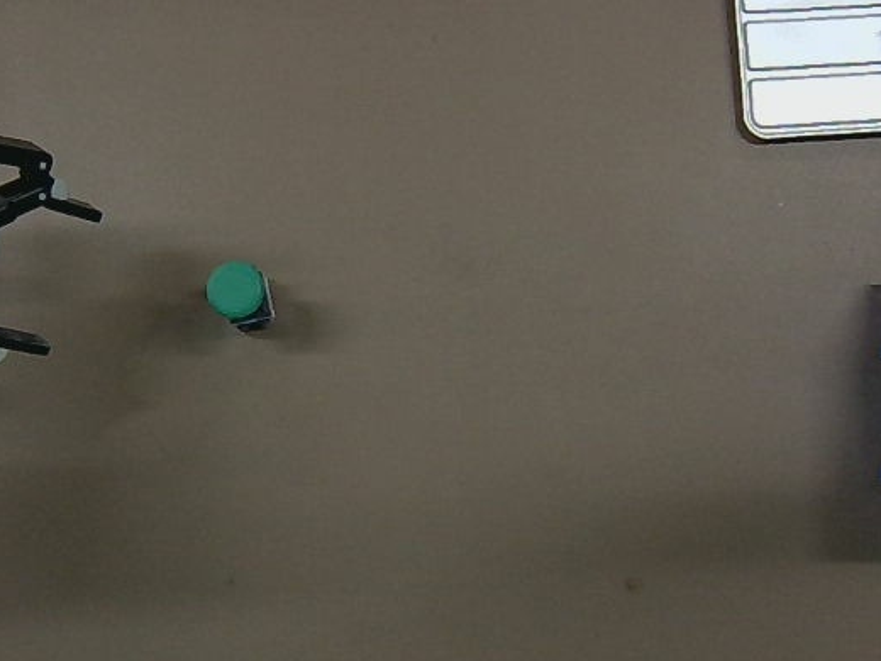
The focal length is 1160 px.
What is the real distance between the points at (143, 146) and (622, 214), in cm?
36.1
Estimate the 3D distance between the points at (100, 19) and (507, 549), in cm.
50.0
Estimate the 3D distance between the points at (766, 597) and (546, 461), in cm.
18.7
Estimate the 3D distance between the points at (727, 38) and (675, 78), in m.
0.051
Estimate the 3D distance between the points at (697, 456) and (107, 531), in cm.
43.1
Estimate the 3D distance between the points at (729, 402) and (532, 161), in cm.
22.9
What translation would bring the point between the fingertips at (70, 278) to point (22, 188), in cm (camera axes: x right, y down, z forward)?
-1.8, -5.3, -3.5
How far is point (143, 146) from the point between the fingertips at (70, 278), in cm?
16.1
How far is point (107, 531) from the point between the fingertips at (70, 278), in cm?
20.2
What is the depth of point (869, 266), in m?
0.853
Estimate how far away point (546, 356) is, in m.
0.851
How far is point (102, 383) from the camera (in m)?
0.846
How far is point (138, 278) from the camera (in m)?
0.851
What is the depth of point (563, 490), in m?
0.842
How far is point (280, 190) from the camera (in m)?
0.857
